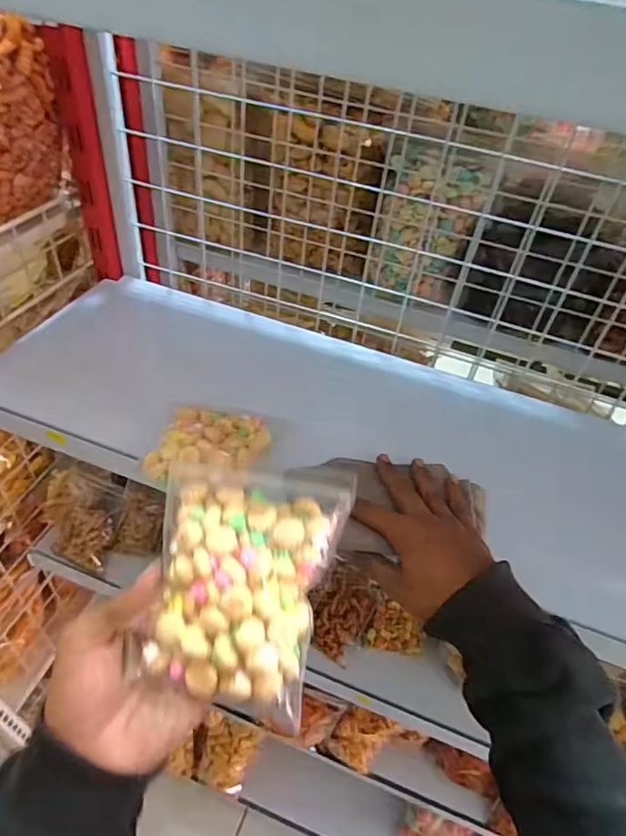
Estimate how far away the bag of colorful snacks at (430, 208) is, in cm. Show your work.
Endpoints: (451, 141), (419, 301)
Physical span ~ 20.0 cm
Span in the image = sqrt((451 - 419)**2 + (301 - 141)**2) = 163 px
Focal length ~ 520 px
Depth = focal length * physical span / span in the image = 520 * 20.0 / 163 = 63.8 cm
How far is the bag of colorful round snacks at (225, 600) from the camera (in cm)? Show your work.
Endpoints: (338, 471), (277, 730)
Physical span ~ 15.6 cm
Span in the image = sqrt((338 - 277)**2 + (730 - 471)**2) = 266 px
Depth = focal length * physical span / span in the image = 520 * 15.6 / 266 = 30.5 cm
